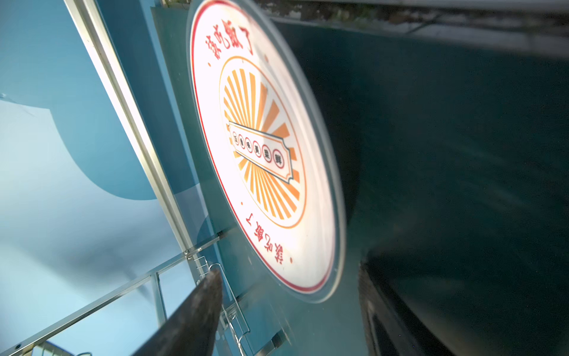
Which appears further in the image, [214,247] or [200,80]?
[214,247]

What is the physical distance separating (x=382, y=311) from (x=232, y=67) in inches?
5.42

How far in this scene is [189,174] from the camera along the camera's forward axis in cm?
50.7

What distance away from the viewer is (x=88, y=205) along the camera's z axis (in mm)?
413

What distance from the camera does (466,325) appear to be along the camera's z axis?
63 millimetres

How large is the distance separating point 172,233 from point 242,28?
594 millimetres

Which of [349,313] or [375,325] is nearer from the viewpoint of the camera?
[375,325]

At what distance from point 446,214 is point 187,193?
0.567 meters

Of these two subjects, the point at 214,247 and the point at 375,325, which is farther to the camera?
the point at 214,247

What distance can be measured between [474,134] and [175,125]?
0.482 m

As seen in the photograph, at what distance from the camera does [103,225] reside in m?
0.449

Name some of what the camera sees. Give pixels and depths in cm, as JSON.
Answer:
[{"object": "orange-sunburst white plate", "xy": [261, 138], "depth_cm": 12.9}]

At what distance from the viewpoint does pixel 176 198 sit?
1.688 ft

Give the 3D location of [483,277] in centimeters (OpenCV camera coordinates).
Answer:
(5.5, 2.9, 5.5)

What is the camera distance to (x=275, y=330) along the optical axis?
0.291 m

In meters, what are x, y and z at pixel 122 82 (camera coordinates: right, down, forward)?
(-0.254, -0.122, 0.309)

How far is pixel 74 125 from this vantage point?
13.27 inches

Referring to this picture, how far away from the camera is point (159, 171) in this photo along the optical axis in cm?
41.9
